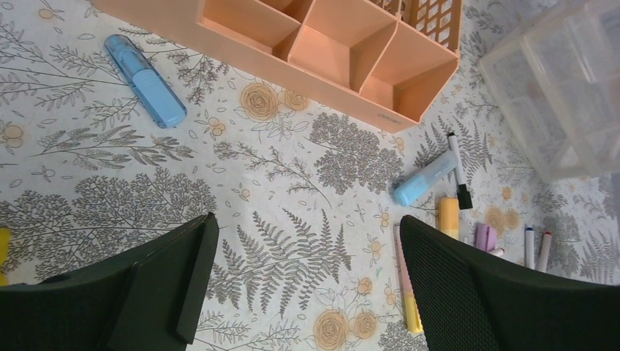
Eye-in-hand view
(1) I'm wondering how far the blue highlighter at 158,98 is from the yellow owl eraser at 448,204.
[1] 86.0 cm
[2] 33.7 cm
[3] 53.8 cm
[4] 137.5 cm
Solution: [2] 33.7 cm
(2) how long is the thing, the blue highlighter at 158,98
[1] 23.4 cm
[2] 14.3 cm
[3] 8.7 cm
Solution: [3] 8.7 cm
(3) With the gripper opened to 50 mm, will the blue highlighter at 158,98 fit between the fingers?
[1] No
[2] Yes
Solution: [2] Yes
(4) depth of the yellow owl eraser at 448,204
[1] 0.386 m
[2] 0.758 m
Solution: [1] 0.386 m
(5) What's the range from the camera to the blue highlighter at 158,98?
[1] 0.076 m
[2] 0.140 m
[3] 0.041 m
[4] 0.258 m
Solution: [4] 0.258 m
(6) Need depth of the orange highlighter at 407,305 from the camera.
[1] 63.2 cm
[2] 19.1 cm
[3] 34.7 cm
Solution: [3] 34.7 cm
